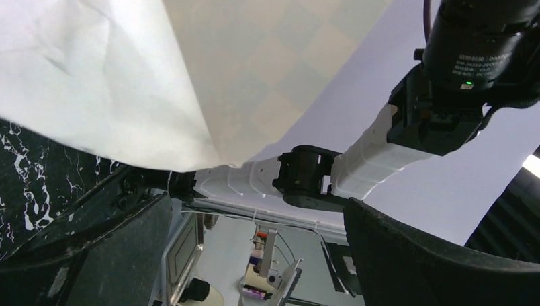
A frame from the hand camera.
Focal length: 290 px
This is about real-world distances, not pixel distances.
The spot at pixel 19,190 and the spot at pixel 84,250 sit about 0.352m from each other.
The vector from the spot at pixel 160,214 to the spot at pixel 7,207 has a length of 0.318m.
The straight-line distance between the spot at pixel 320,192 and the spot at pixel 311,230 is 0.524m.
Seen from the camera, the spot at pixel 7,207 lies at a depth of 0.309m.
The image puts the spot at pixel 160,214 at a depth of 0.114m.
The range from the camera to the spot at pixel 84,250 is 0.069m.
